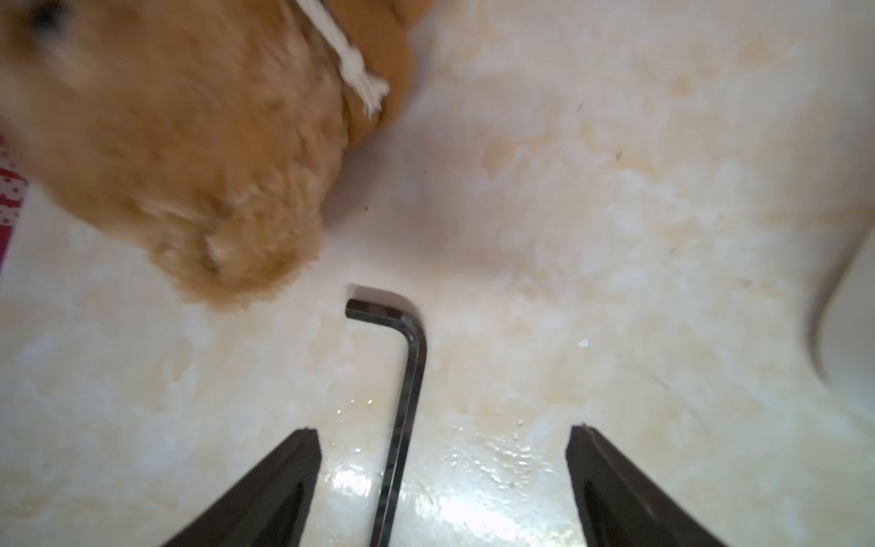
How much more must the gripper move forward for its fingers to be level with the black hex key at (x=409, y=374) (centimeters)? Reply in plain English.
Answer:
The along-axis distance from the fingertips to the black hex key at (x=409, y=374) works out to 6.4 cm.
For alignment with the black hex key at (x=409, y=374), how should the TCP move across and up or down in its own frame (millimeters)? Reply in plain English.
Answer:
The in-plane displacement from the gripper axis to the black hex key at (x=409, y=374) amounts to 17 mm left and 36 mm down.
